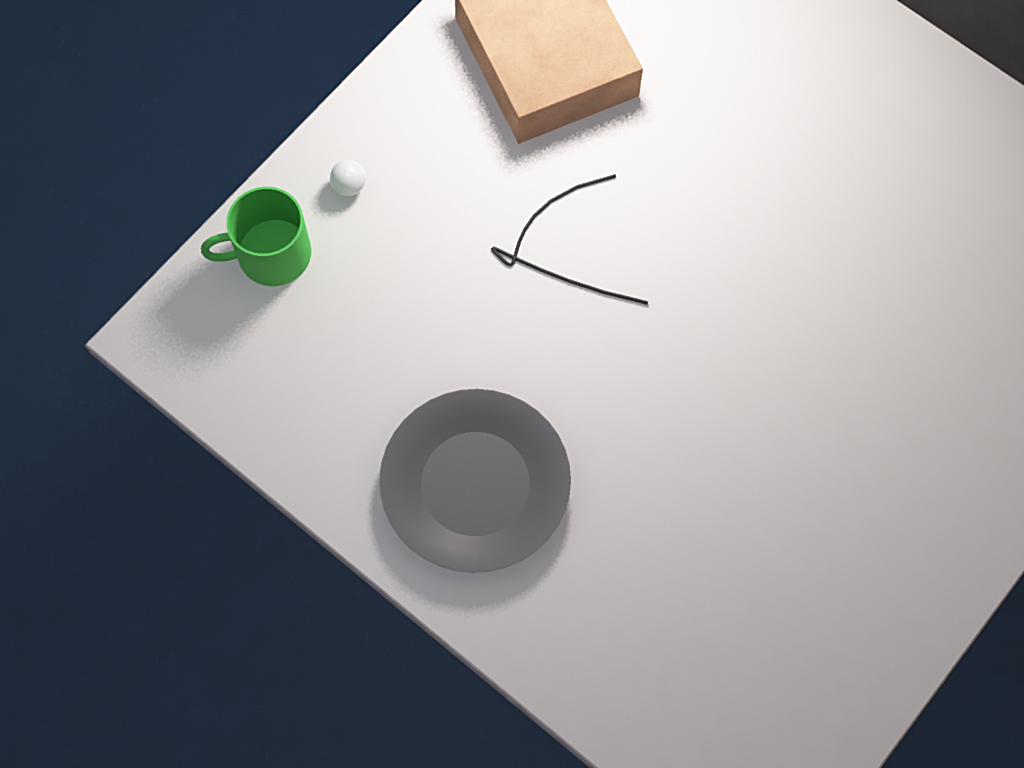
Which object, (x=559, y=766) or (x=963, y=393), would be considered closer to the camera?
(x=963, y=393)

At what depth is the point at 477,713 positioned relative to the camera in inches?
97.77

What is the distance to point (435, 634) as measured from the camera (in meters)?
1.82

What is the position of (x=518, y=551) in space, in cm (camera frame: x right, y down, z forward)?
(0.7, 18.4, 183.4)

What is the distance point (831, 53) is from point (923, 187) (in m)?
0.21

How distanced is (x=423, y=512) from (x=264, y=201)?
1.340 ft

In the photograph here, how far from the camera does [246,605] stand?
2.54 metres

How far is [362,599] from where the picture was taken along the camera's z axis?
2541 mm

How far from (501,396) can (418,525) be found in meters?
0.17

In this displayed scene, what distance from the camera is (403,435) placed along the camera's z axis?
6.163 ft

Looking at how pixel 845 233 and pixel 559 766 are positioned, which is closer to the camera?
pixel 845 233

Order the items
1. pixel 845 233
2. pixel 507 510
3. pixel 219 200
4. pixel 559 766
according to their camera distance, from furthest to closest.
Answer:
pixel 219 200, pixel 559 766, pixel 845 233, pixel 507 510

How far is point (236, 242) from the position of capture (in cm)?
188.4

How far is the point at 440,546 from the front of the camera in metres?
1.84

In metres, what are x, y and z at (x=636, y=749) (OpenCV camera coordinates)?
(0.133, 0.389, 1.780)

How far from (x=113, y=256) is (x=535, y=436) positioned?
1.12 metres

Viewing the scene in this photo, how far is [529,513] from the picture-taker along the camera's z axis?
186.0 cm
